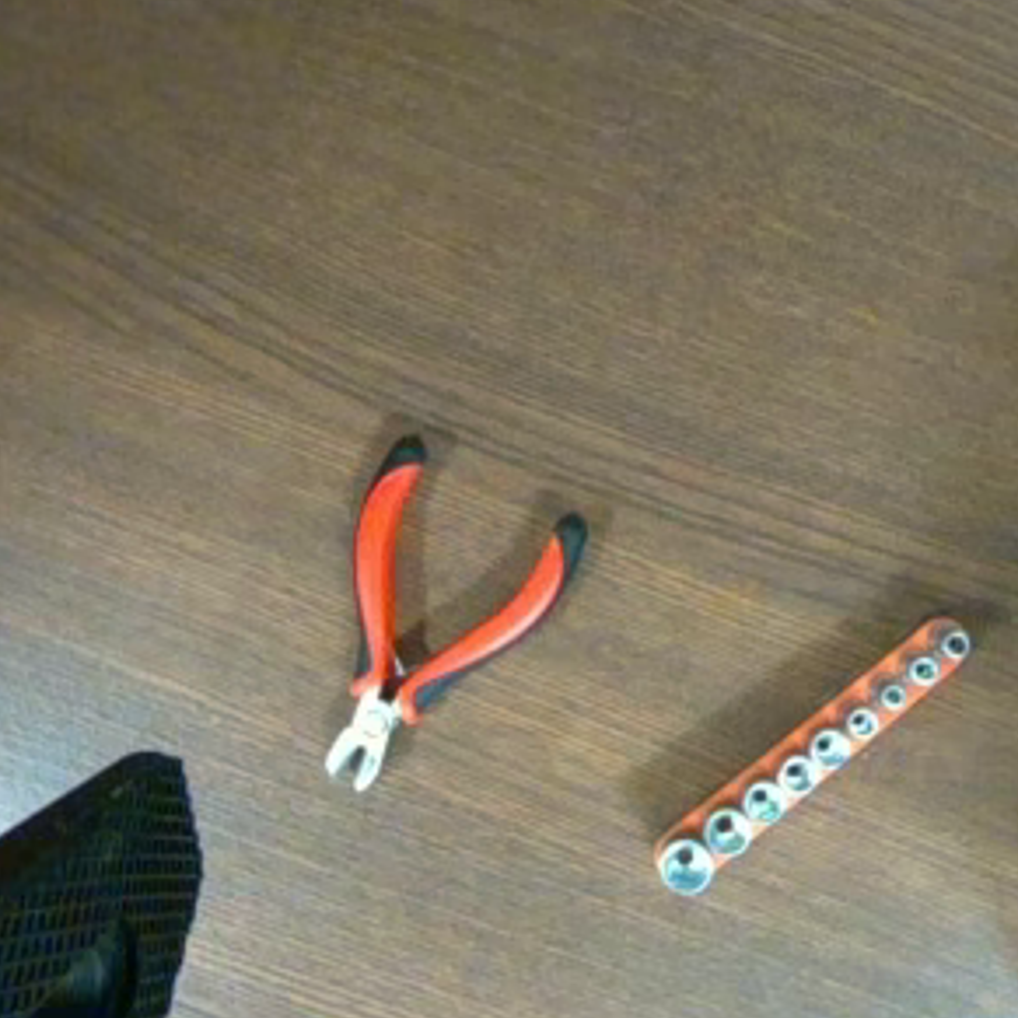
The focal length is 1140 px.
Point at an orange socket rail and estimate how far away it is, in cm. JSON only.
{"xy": [809, 757], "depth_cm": 36.1}
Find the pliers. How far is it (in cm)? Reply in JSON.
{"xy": [390, 690], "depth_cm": 36.0}
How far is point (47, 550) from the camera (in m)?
0.371
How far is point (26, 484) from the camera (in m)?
0.374
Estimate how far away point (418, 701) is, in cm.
36.1
